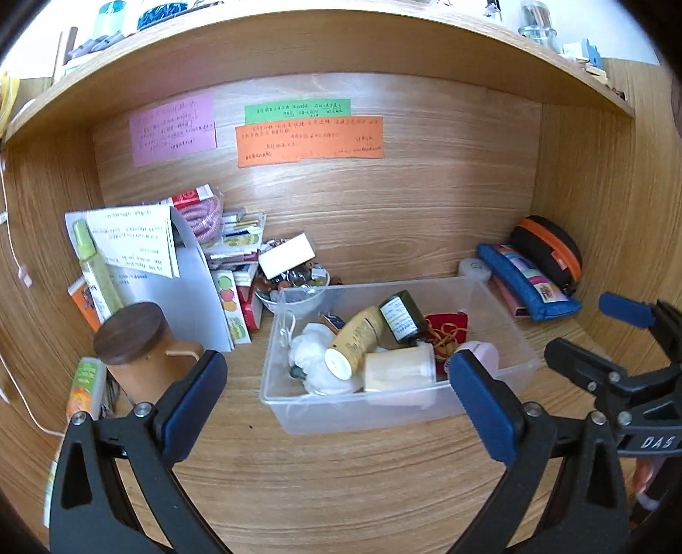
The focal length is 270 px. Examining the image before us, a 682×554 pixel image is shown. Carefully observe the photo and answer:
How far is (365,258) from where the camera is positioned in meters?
0.441

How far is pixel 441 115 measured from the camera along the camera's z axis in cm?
33.2

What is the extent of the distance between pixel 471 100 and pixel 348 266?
34.8cm

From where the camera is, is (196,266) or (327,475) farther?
(196,266)

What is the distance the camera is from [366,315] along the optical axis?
0.973 feet

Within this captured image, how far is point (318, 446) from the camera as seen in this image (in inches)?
8.67

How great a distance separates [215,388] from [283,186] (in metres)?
0.326

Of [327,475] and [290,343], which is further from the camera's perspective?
[290,343]

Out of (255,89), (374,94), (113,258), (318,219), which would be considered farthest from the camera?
(318,219)

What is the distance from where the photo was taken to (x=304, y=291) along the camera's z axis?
12.80 inches

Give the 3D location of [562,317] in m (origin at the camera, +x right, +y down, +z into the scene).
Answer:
(0.382, 0.070, 0.342)

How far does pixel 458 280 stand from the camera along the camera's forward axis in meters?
0.330

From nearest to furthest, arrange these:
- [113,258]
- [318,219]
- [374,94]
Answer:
1. [113,258]
2. [374,94]
3. [318,219]

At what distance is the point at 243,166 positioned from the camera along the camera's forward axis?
0.339m

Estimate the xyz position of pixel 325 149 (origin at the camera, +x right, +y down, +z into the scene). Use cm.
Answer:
(-2.2, -17.8, 34.5)

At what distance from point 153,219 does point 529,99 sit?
583 mm

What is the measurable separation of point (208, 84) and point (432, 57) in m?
0.285

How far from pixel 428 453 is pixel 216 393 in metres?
0.213

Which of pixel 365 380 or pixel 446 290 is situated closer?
pixel 365 380

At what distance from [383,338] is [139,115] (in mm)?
470

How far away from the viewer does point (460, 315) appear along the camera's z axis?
0.983 ft

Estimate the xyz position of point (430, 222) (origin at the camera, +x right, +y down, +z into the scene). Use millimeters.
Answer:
(150, -91, 425)

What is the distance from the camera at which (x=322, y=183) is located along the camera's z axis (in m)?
0.371
